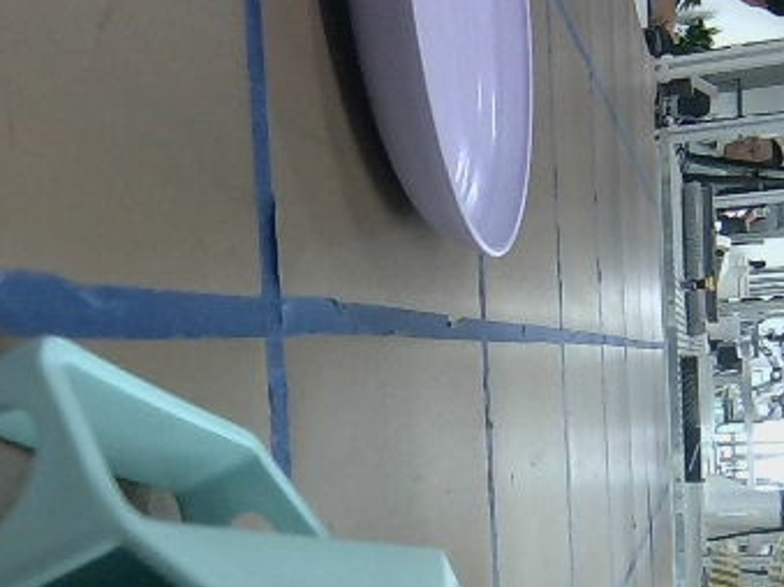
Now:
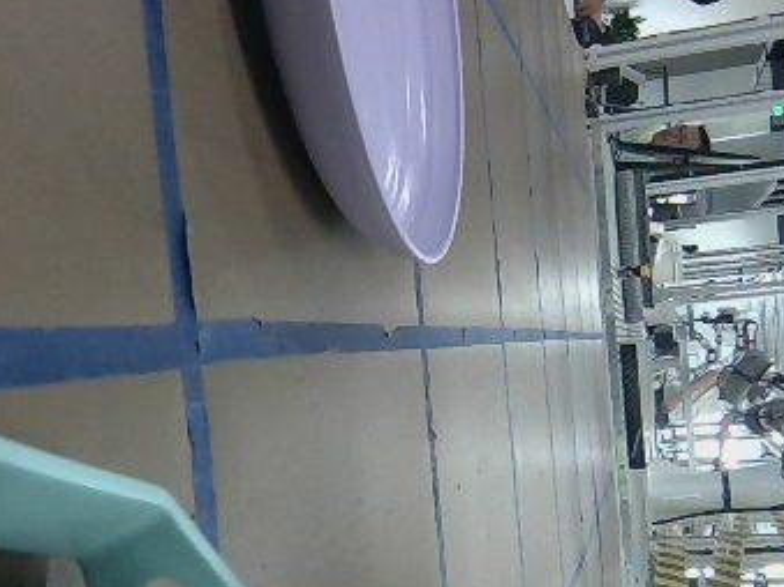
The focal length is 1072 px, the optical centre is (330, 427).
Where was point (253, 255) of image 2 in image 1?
[331, 239]
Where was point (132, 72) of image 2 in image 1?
[234, 68]
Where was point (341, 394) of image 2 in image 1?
[405, 375]
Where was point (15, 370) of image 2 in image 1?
[129, 324]
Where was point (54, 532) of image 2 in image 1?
[160, 464]
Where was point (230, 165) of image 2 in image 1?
[314, 155]
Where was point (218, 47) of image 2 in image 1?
[308, 47]
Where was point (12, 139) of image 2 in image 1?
[134, 123]
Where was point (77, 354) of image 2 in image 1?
[179, 315]
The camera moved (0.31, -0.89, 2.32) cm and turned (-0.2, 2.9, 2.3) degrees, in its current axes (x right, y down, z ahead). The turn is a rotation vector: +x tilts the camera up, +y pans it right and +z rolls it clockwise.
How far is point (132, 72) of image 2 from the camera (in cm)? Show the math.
In image 1: (234, 68)
Lens distortion: small
Without the rotation = (234, 68) rotated by (0.2, -2.9, -2.3) degrees = (164, 67)
Parallax in x = 164 − 132 = 32 px
Pixels from centre = 164 − 330 = -166 px
Depth = (focal length × move right − pixels from centre × move ahead) / parallax = (1072 × 0.31 − (-166) × 2.32) / 32 = (332.32 − (-385.12)) / 32 = 717.44 / 32 = 22.4 cm
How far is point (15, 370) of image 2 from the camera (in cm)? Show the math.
In image 1: (129, 324)
Lens distortion: small
Without the rotation = (129, 324) rotated by (0.2, -2.9, -2.3) degrees = (68, 328)
Parallax in x = 68 − 15 = 53 px
Pixels from centre = 68 − 330 = -262 px
Depth = (focal length × move right − pixels from centre × move ahead) / parallax = (1072 × 0.31 − (-262) × 2.32) / 53 = (332.32 − (-607.84)) / 53 = 940.16 / 53 = 17.7 cm
